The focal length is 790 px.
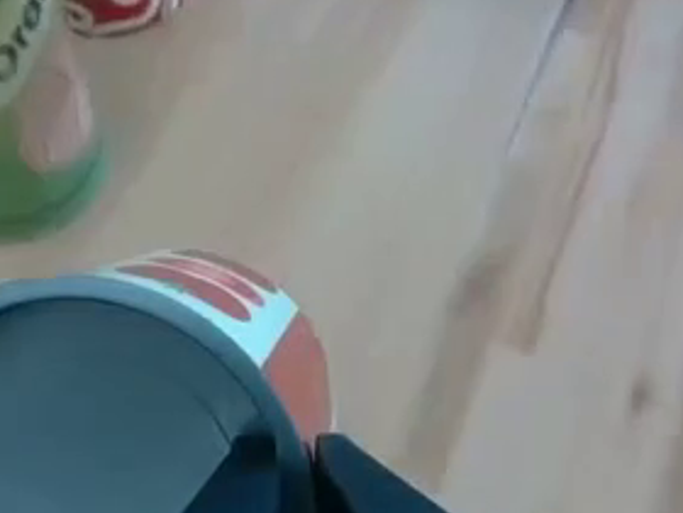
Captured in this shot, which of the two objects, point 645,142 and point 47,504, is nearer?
point 47,504

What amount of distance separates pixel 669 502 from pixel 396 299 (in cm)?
15.1

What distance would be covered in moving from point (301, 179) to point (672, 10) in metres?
0.242

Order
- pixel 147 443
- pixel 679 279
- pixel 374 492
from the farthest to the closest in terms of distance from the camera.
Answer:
1. pixel 679 279
2. pixel 147 443
3. pixel 374 492

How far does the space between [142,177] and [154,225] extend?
32mm

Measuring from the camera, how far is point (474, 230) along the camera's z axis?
42.5 centimetres

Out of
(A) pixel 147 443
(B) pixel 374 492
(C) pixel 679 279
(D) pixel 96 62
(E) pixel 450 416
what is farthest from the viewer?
(D) pixel 96 62

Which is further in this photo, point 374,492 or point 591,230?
point 591,230

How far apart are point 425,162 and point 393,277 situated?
7.2 centimetres

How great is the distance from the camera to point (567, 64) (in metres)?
0.480

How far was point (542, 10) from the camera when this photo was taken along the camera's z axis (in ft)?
1.637

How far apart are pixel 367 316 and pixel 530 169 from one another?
0.123 m

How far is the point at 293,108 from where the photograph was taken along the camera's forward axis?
0.455 metres

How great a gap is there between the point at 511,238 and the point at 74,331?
33.8 cm

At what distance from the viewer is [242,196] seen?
42.5cm

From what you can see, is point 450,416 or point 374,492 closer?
point 374,492

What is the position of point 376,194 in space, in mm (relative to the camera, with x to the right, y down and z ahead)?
(17, -32, 431)

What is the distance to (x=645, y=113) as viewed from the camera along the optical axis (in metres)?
0.466

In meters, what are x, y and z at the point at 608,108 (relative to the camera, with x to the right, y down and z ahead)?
(0.142, -0.079, 0.467)

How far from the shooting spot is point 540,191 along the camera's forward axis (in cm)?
43.8

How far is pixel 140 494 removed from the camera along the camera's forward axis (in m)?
0.114

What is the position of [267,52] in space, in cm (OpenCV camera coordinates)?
(-4.5, -11.8, 47.3)

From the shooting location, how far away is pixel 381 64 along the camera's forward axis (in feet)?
1.552
